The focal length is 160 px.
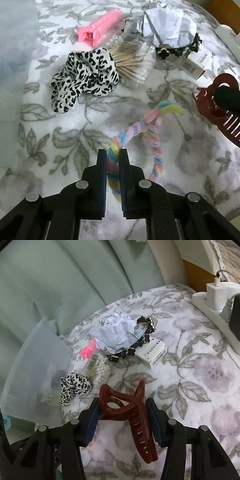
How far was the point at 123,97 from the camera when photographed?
7.59 inches

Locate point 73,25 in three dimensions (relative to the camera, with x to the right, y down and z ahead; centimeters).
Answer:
(-8.4, -17.5, 24.9)

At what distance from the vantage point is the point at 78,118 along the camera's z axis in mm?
175

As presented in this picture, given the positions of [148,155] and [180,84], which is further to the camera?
[180,84]

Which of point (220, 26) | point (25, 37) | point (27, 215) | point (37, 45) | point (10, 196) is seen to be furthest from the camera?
point (220, 26)

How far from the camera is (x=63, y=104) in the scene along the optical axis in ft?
0.459

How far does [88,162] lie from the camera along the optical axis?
0.157m

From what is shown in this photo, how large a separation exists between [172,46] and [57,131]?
191 millimetres

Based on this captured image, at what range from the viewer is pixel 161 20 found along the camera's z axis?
176 millimetres

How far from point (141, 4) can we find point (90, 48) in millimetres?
223

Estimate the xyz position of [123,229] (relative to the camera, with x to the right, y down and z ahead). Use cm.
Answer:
(0.5, 10.9, 13.0)

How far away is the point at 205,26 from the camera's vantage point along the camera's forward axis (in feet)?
1.018

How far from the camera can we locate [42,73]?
0.197 m

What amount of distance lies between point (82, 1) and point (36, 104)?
0.293m

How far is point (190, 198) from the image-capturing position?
0.217 feet

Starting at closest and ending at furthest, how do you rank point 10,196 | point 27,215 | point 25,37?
point 27,215, point 10,196, point 25,37

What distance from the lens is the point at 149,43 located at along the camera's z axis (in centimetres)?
18.7

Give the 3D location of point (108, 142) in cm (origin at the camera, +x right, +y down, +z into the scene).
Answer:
(-1.2, 2.4, 16.8)

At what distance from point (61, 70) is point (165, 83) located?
146mm

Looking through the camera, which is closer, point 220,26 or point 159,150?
point 159,150

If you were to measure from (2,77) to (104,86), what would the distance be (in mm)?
113

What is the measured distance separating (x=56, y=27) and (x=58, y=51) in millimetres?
77

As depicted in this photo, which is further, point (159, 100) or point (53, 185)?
point (159, 100)
